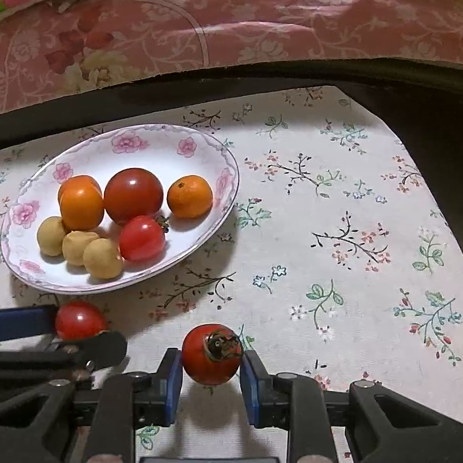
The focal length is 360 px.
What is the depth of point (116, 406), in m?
0.082
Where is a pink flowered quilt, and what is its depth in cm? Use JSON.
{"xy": [65, 44], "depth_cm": 30.5}
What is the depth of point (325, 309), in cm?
20.6
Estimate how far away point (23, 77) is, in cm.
33.0
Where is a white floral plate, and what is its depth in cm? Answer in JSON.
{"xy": [167, 150], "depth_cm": 30.2}
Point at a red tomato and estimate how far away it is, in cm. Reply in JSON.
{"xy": [132, 192], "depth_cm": 23.6}
